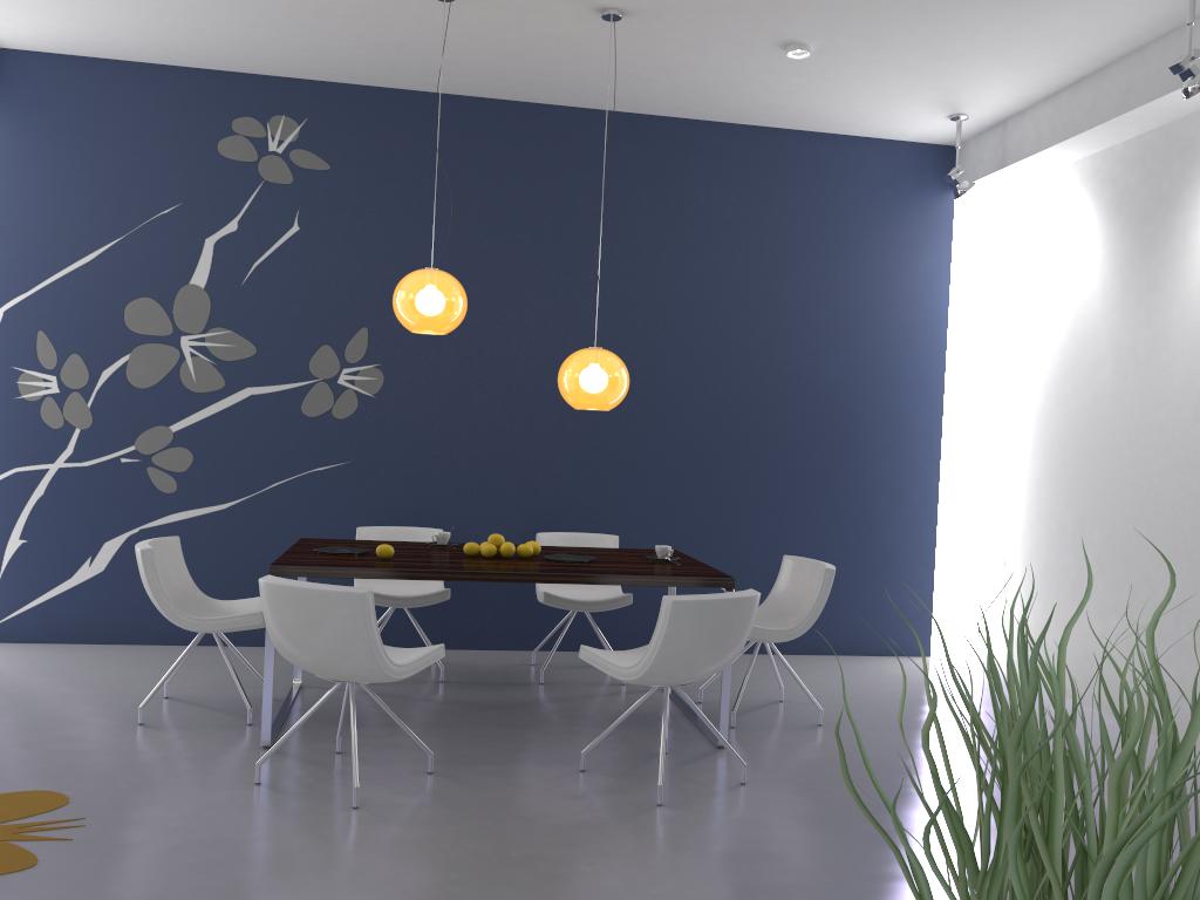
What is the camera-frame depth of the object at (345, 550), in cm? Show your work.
Edges: (314, 549), (369, 552)
Real size across the line of sight ≈ 26.0 cm
Size in pixels = √((369 − 314)² + (552 − 549)²) = 55 px
Focal length ≈ 1040 px
Depth = focal length × real size / size in pixels = 1040 × 26.0 / 55 = 491.6 cm
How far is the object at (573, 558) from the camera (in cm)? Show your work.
Edges: (545, 556), (593, 560)
Real size across the line of sight ≈ 23.6 cm
Size in pixels = √((593 − 545)² + (560 − 556)²) = 48 px
Depth = focal length × real size / size in pixels = 1040 × 23.6 / 48 = 511.3 cm
